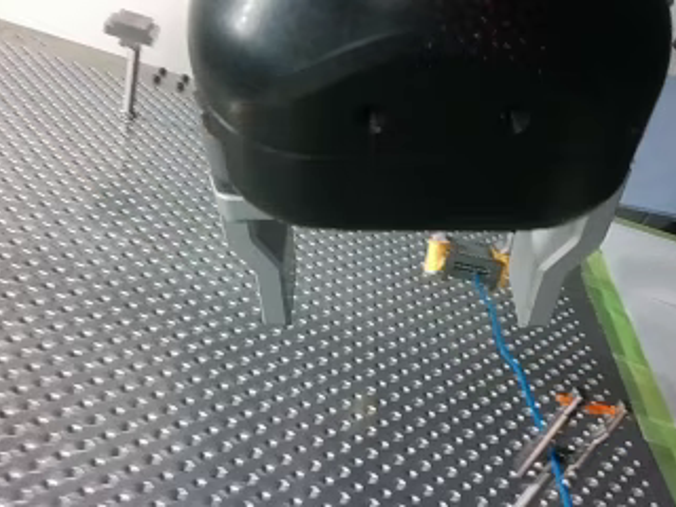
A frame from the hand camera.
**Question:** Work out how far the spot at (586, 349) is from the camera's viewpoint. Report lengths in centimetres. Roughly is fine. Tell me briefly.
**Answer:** It's roughly 63 cm from the lens.

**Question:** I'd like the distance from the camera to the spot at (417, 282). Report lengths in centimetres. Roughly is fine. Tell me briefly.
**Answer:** About 64 cm from the camera.

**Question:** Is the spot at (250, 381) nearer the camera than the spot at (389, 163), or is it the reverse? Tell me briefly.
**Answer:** The spot at (389, 163) sits closer.

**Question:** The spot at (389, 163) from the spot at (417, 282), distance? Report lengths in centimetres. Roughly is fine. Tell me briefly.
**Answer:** Best guess: 56 cm.

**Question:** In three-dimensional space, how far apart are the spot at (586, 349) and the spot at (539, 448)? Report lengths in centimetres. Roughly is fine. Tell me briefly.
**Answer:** 35 cm

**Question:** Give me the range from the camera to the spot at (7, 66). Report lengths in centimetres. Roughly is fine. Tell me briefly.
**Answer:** The camera is 74 cm from the spot at (7, 66).

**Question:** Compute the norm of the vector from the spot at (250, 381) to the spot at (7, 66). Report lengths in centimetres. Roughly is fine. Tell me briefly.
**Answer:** About 51 cm apart.

